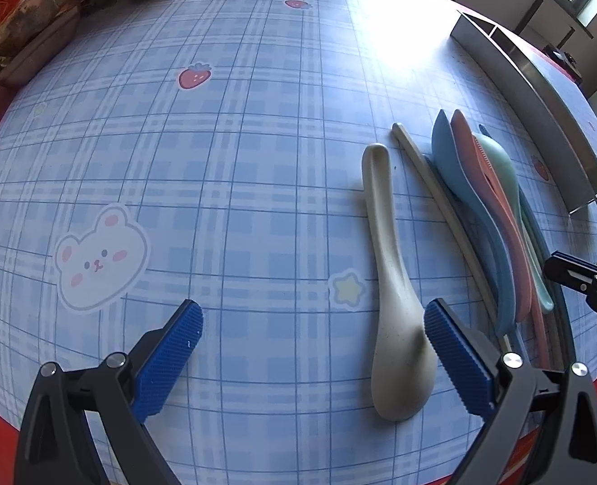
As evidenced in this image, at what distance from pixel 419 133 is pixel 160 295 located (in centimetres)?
19.5

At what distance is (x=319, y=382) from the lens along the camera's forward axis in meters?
0.122

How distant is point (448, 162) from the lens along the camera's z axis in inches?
5.71

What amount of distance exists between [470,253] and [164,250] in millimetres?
174

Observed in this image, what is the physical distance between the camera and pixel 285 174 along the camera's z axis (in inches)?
5.99

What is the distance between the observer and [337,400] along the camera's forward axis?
0.120m

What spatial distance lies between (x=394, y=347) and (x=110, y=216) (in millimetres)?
163

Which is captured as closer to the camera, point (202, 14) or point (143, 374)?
point (143, 374)

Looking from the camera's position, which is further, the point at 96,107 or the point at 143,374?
the point at 96,107

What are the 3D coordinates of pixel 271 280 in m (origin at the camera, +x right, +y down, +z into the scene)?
(-0.013, 0.018, 0.134)

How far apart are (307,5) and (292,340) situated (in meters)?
0.317

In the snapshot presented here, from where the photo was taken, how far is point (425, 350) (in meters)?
0.116

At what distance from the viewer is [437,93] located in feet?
0.646

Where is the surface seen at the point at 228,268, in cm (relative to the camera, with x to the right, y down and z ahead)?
(-3.4, 1.3, 13.3)

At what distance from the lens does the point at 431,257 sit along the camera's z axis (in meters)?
0.148

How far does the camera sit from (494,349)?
0.227 ft

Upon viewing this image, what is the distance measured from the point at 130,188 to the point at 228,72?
0.110m

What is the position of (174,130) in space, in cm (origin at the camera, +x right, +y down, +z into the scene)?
(-7.9, -6.9, 15.3)

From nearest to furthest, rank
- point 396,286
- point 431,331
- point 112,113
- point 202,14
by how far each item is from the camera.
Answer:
point 431,331
point 396,286
point 112,113
point 202,14

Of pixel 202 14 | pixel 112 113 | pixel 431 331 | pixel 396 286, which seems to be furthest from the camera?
pixel 202 14

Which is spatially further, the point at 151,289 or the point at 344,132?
the point at 344,132

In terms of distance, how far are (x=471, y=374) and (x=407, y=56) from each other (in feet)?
0.878

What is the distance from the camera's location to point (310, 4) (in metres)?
0.222
